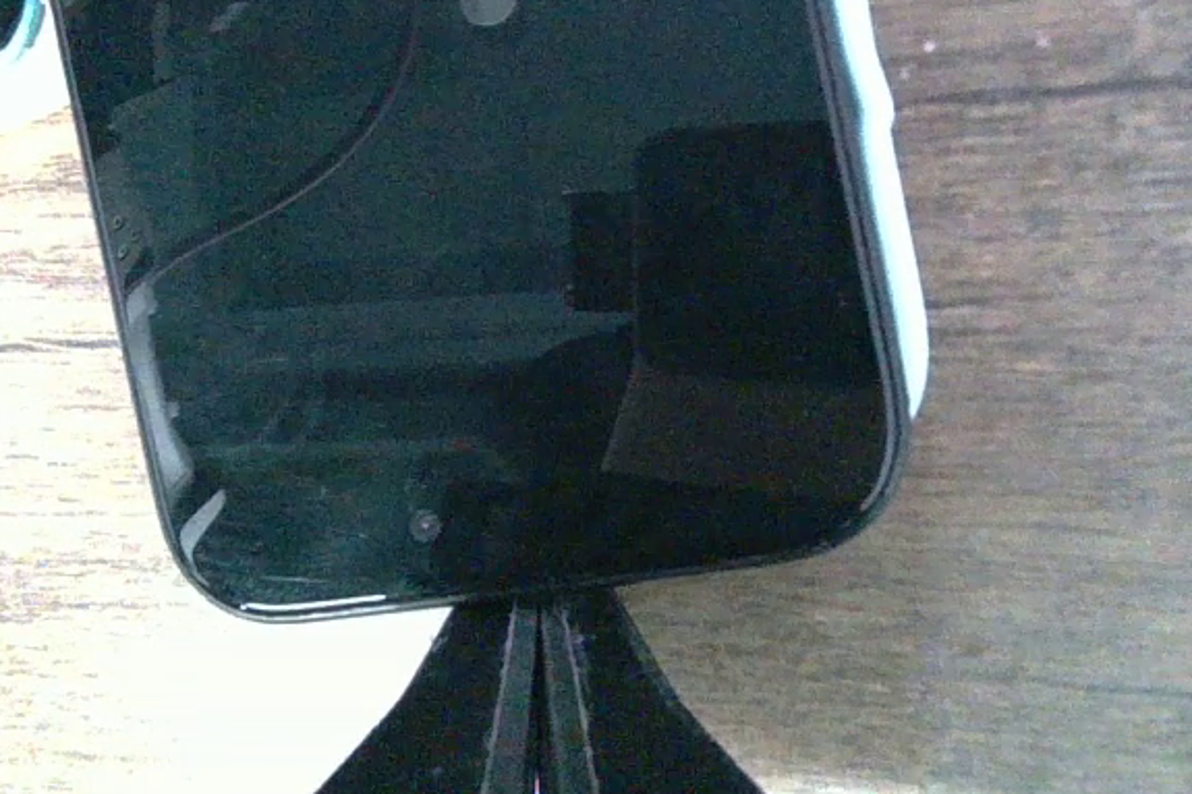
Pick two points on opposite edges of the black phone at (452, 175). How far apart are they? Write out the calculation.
Actual span ~ 8.0 cm
Edges: (101, 226), (891, 113)
Span in the image = sqrt((891 - 101)**2 + (226 - 113)**2) = 798 px
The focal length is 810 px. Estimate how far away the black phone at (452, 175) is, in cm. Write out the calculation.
Distance from the camera = focal length * actual span / span in the image = 810 * 8.0 / 798 = 8.1 cm
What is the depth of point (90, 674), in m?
0.119
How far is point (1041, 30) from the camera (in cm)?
7.7
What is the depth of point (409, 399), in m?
0.079
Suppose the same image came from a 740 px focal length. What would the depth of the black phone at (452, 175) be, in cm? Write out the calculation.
Distance from the camera = focal length * actual span / span in the image = 740 * 8.0 / 798 = 7.4 cm
